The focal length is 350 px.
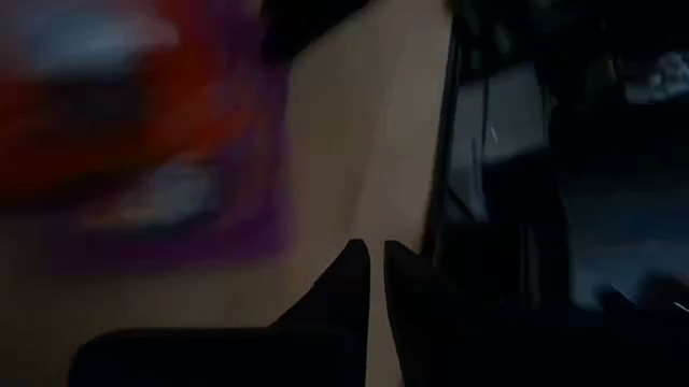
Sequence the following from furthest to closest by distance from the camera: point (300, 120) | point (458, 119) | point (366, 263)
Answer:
point (458, 119)
point (300, 120)
point (366, 263)

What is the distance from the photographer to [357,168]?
16.5 centimetres

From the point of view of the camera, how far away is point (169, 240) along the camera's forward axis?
0.09 m

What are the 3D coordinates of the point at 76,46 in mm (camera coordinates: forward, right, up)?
(87, -68, 38)

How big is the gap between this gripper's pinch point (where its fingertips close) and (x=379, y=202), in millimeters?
66

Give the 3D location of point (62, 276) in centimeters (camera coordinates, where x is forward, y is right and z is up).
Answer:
(7.8, -6.4, -1.8)

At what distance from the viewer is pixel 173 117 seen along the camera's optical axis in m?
0.10

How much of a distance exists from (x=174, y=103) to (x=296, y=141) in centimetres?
4.6

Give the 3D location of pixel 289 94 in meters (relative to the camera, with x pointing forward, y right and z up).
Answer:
(0.140, -0.023, 0.041)

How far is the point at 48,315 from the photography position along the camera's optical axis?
77mm

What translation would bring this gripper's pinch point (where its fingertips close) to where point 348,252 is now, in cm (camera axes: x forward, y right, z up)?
(-1.5, -1.0, 0.4)

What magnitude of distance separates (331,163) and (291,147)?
0.085ft

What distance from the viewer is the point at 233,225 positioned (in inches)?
4.15

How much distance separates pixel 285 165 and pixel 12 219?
7.4 centimetres

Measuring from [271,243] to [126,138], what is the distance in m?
0.05

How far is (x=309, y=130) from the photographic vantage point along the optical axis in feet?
0.48

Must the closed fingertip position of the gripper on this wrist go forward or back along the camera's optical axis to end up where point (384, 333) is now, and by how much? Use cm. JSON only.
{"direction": "forward", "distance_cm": 4.8}

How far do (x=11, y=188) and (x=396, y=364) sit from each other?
0.493ft

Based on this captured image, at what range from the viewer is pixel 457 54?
0.29m

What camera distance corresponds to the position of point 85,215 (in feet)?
0.27

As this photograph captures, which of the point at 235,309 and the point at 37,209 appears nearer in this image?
the point at 37,209

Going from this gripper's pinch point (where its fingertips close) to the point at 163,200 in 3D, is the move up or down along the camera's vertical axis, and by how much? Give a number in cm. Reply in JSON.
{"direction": "up", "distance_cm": 1.8}

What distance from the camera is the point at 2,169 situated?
7.3 cm

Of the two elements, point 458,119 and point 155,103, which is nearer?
point 155,103

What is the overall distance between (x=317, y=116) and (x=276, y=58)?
0.03 m

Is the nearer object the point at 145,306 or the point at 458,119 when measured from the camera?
the point at 145,306

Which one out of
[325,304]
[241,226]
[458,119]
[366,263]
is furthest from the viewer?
[458,119]
